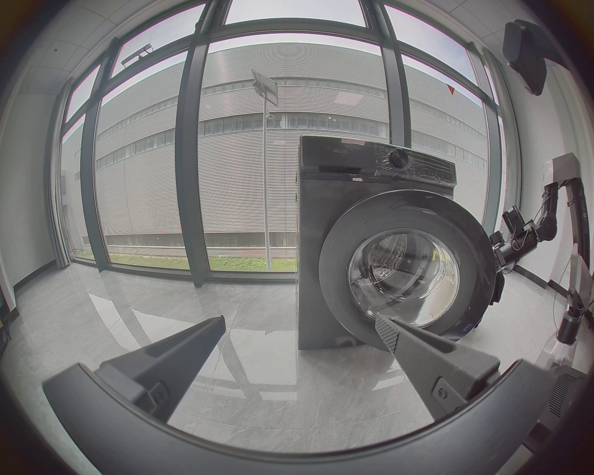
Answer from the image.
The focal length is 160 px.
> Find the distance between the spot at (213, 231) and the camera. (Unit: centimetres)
114.2 cm.
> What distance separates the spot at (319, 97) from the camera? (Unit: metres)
Estimated at 0.879 m.
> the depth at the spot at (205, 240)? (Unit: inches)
Roughly 45.6 in from the viewpoint.
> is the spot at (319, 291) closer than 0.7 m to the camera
Yes.
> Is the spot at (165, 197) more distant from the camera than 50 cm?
Yes.
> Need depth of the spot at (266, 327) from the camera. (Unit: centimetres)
Maybe 78.2 cm.
